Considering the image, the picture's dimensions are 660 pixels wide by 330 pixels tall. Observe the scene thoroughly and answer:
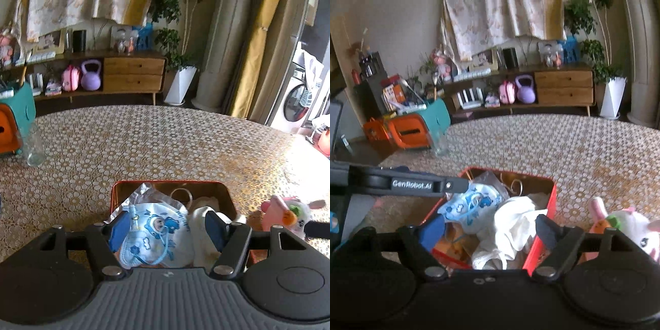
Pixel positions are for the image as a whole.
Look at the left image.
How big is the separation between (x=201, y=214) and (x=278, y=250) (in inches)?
7.18

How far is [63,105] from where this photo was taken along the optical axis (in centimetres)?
145.0

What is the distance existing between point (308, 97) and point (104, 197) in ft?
7.251

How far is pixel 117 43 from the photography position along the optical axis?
1.307 metres

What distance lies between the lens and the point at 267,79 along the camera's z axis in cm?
134.7

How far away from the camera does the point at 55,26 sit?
1059 mm

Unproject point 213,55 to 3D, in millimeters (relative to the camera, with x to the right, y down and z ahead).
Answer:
(421, -962, 1433)

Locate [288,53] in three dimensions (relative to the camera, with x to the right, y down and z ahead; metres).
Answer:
(1.008, -0.923, 1.112)

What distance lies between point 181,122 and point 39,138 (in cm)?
38.5

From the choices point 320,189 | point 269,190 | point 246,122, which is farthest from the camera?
point 246,122

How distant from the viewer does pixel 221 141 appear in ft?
1.679

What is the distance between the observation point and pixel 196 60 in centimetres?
157.5

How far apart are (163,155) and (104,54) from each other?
4.204 ft

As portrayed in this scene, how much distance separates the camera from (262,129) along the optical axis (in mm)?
634

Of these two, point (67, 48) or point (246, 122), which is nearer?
point (246, 122)

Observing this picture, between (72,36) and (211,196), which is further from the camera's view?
(72,36)

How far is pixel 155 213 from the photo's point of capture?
0.794 ft
